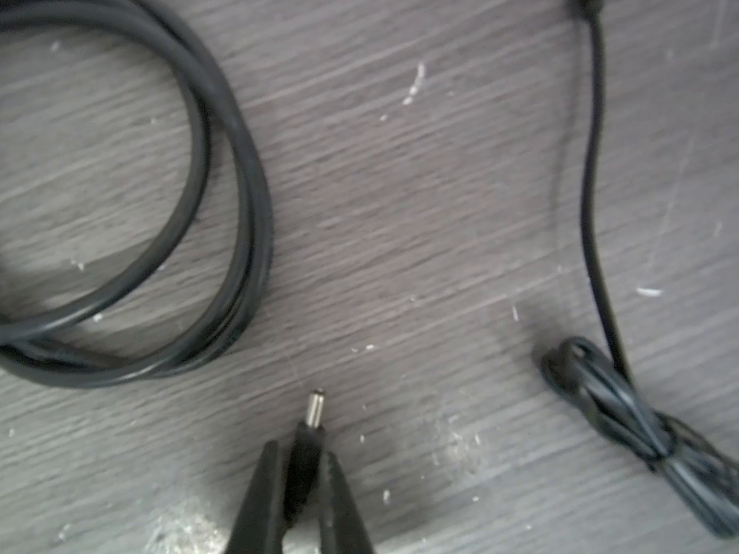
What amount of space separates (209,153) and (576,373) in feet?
0.35

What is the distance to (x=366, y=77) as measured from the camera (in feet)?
0.32

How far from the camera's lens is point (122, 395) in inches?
3.31

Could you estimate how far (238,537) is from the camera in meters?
0.06

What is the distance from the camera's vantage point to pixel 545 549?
109mm

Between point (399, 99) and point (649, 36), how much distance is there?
7.4 cm

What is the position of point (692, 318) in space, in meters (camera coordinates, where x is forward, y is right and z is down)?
(0.116, 0.093, 0.011)

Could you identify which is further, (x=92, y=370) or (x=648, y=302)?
(x=648, y=302)

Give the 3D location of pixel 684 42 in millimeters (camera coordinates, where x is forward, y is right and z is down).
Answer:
(114, 89, -63)

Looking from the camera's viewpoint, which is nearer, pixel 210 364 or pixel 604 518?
pixel 210 364

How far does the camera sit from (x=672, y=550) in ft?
0.38

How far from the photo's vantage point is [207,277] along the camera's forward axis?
0.09 meters

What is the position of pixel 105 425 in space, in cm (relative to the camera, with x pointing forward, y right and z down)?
(8.3, -7.6, 4.0)

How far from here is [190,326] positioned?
0.09m

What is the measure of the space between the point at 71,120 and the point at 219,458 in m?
0.10

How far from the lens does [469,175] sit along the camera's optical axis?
0.337ft

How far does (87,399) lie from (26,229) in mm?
49

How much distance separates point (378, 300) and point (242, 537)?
0.06 meters

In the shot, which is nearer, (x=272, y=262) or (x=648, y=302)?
(x=272, y=262)

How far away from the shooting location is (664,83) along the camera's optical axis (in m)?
0.11

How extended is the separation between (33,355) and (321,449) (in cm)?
8.1
